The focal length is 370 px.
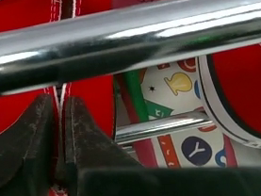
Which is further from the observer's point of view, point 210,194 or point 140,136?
point 140,136

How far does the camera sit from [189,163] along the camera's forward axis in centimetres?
33.3

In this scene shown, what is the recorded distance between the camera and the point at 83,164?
0.08m

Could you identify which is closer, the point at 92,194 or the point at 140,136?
the point at 92,194

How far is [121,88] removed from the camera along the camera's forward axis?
1.097 feet

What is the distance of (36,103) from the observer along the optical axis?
12.6 cm

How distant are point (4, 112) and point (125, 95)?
189 mm

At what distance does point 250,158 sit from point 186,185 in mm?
397

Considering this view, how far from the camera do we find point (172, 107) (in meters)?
0.34

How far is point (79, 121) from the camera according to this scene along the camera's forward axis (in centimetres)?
10.9

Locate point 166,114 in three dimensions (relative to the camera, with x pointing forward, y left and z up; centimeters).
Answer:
(34.0, -3.1, -1.4)

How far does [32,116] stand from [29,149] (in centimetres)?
2.6

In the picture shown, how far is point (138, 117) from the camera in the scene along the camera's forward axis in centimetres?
33.3

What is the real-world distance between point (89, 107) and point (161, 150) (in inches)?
7.72

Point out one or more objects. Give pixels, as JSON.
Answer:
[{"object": "silver rod", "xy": [147, 32]}]

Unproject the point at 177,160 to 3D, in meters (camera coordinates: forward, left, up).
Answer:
(0.333, -0.039, -0.053)

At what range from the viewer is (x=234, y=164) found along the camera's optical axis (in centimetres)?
34.1
